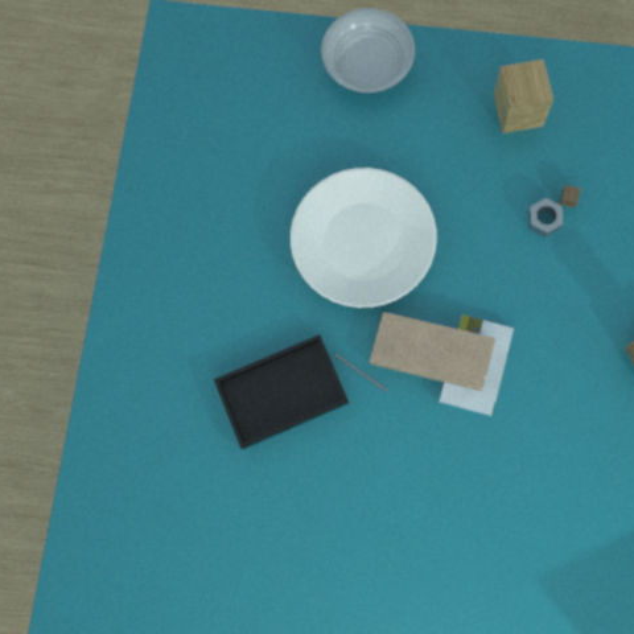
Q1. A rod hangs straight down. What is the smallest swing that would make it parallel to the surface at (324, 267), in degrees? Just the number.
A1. 64

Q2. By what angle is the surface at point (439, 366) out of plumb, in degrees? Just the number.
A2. 82

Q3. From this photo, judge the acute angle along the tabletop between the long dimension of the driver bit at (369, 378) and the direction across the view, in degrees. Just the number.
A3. 37

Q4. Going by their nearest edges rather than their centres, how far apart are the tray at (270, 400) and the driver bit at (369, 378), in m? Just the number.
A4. 0.005

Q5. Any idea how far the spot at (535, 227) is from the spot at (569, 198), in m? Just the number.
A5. 0.056

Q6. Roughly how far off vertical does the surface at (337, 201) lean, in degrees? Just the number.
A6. 63

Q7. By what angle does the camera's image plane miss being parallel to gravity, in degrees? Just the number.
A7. 76

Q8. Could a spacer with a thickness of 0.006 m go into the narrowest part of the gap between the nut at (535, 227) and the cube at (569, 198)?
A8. Yes

